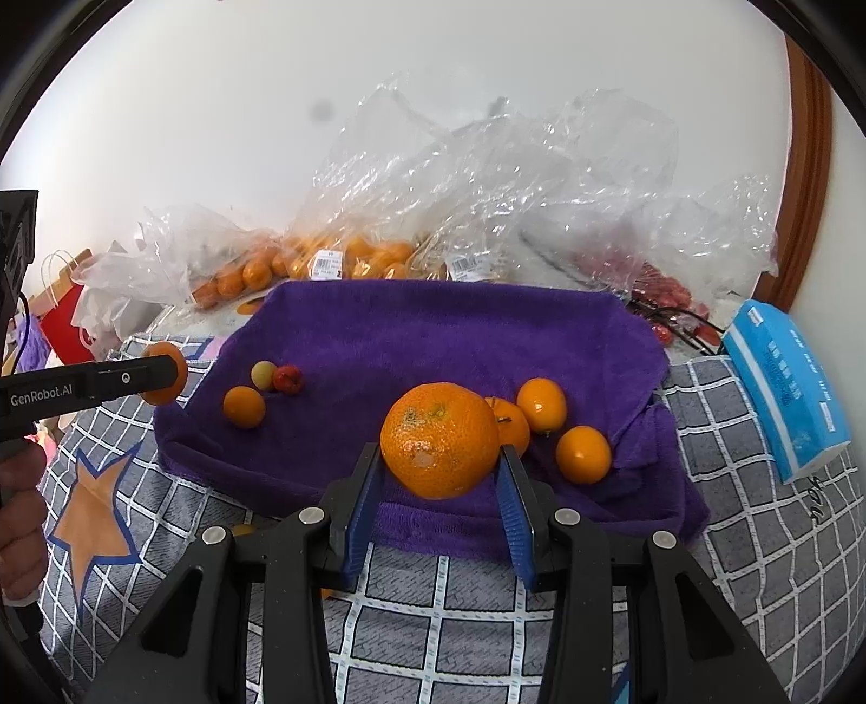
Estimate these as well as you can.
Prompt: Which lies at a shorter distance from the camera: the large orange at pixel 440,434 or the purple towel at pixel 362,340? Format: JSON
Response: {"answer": "large orange"}

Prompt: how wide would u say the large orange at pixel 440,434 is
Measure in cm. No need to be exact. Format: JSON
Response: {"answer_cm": 4}

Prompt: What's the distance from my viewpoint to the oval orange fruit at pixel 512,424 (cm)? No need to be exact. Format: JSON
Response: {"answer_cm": 18}

